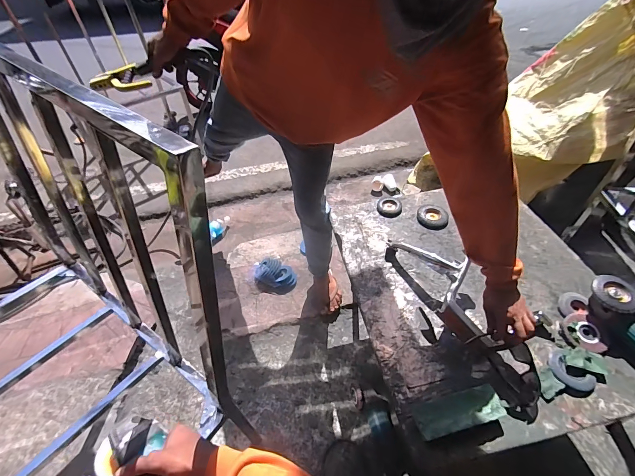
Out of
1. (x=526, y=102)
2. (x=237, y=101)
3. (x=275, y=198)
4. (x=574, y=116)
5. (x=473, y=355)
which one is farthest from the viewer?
(x=275, y=198)

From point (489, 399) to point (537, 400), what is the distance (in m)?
0.114

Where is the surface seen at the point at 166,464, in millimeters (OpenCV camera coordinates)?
(-205, 307, 426)

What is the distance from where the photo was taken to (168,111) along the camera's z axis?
2.516 meters

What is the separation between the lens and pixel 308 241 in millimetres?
1180

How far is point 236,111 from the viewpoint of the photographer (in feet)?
3.052

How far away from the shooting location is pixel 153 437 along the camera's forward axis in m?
0.484

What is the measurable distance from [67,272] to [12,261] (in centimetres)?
123.8

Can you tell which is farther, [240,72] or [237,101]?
[237,101]

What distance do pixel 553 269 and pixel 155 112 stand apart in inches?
107.71

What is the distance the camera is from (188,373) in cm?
67.5

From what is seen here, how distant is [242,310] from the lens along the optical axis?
128.6cm

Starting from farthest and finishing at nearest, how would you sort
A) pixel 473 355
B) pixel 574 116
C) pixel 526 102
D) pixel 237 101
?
pixel 526 102 > pixel 574 116 > pixel 237 101 > pixel 473 355

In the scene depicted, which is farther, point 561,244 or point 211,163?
point 211,163

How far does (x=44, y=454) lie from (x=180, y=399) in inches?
20.94

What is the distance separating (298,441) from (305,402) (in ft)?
0.387

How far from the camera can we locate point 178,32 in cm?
70.8

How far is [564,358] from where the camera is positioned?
0.729 m

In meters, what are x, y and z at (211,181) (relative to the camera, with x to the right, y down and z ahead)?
(-0.699, -0.377, 2.076)

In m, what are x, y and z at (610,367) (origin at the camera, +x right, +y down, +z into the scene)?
(0.674, 0.299, 0.723)

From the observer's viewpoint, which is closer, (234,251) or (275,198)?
(234,251)

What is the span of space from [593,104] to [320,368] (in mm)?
1342

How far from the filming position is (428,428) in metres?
0.629
